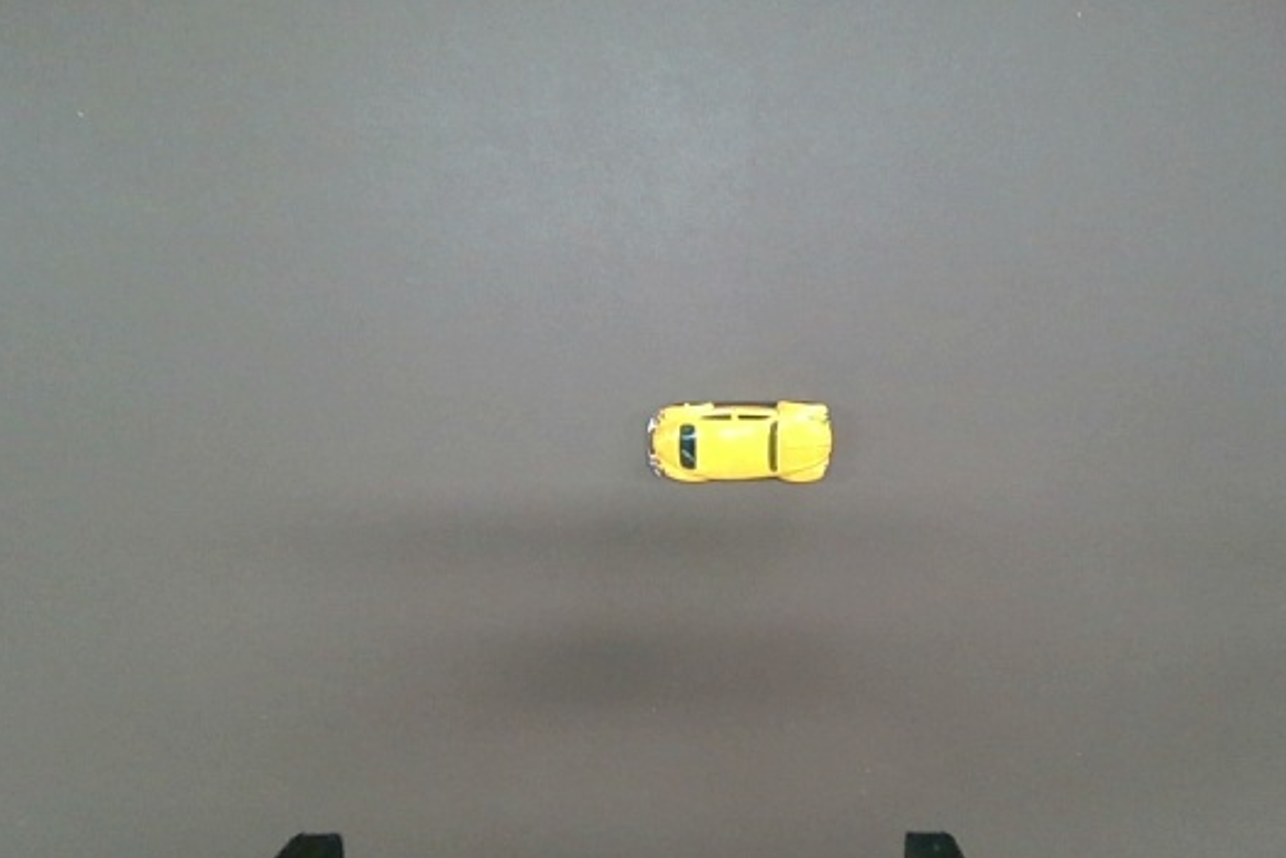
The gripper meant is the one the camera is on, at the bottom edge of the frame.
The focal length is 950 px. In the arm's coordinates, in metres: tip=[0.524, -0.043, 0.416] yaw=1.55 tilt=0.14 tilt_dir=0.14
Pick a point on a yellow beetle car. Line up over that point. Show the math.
Yellow beetle car: pixel (698, 441)
Where the gripper would land: (653, 439)
Gap right in the image ≈ 0.026 m
Gap up in the image ≈ 0.002 m
Image right, in the arm's axes = (cos(yaw), sin(yaw)) = (cos(1.55), sin(1.55)) = (0.021, 1.000)
Image up, in the arm's axes = (-sin(yaw), cos(yaw)) = (-1.000, 0.021)
Move = gap right * image right + gap up * image up = 0.026 * (0.021, 1.000) + 0.002 * (-1.000, 0.021) = (-0.001, 0.026) m
New position = tip + move = (0.524, -0.043) + (-0.001, 0.026) = (0.523, -0.017) m
Distance to move = sqrt((-0.001)^2 + 0.026^2) = 0.026 m
Lined up before moving (within 0.02 m)? 0.026 >= 0.02, so no
